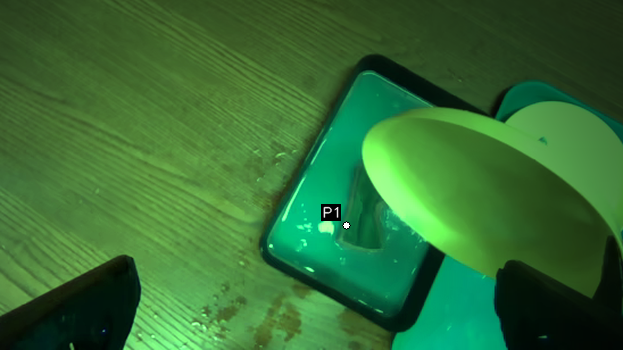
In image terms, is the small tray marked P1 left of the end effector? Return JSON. {"estimate": false}
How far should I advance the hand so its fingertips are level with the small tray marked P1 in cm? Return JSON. {"estimate_cm": 27.7}
